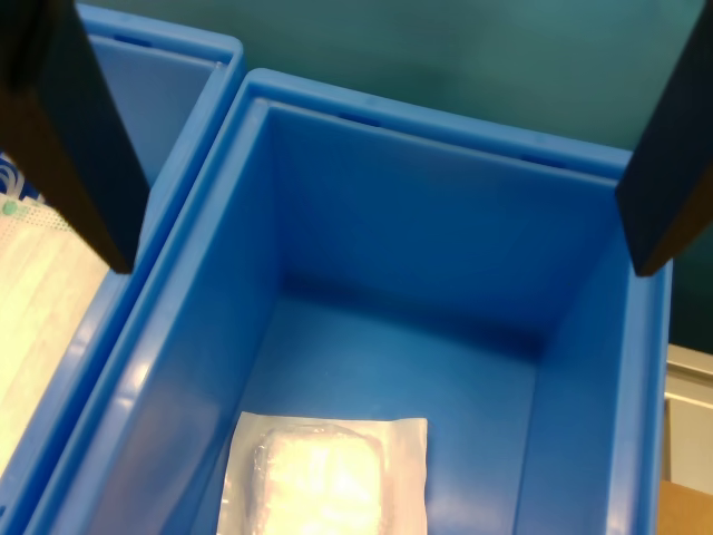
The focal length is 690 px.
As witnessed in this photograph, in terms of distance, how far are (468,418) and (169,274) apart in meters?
0.170

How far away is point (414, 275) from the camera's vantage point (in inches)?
12.60

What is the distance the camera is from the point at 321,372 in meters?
0.330

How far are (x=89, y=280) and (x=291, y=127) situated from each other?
0.473 ft

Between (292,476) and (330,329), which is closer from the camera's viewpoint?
(292,476)

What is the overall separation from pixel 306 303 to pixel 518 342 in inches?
4.26

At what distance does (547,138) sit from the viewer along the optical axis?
235 mm

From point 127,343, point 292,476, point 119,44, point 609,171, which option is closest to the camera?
point 127,343

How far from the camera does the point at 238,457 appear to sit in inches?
11.94

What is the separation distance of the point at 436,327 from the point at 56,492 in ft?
0.678

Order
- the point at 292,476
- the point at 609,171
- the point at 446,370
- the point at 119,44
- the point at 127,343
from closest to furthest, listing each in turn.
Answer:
the point at 127,343 → the point at 609,171 → the point at 119,44 → the point at 292,476 → the point at 446,370

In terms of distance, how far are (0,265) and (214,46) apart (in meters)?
0.162

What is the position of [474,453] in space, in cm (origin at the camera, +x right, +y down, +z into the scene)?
(5.2, 8.5, 31.5)

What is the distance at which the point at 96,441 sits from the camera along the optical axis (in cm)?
18.6

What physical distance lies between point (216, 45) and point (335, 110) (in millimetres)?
55

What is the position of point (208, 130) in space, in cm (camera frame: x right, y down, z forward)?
(-5.2, -4.7, 24.1)

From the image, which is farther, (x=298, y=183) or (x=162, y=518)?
(x=298, y=183)

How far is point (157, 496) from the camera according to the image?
9.15 inches

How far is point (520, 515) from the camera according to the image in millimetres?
289

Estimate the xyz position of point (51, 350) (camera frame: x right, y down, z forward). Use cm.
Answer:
(-13.8, 3.8, 31.2)

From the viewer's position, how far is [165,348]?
0.203 m

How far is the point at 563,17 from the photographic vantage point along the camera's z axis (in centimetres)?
31.3

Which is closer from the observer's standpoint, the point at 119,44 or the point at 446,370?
the point at 119,44
